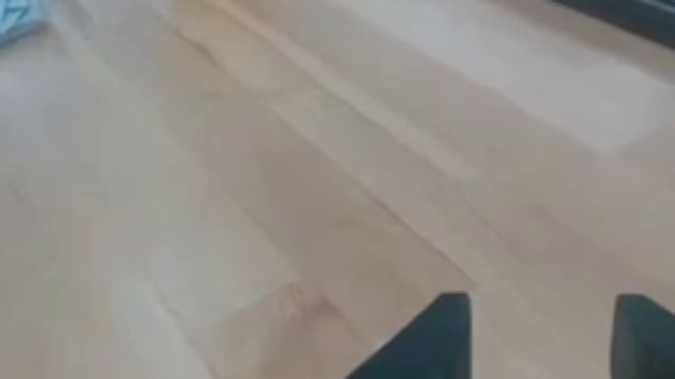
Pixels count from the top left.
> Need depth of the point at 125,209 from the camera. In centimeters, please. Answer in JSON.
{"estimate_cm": 37.1}
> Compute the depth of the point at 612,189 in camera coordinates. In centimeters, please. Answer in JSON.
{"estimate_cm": 32.2}
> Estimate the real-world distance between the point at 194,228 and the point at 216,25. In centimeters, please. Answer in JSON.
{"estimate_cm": 21.6}
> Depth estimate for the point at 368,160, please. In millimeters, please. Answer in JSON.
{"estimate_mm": 371}
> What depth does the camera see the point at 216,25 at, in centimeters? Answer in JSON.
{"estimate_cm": 52.8}
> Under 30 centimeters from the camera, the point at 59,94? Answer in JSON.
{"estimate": false}
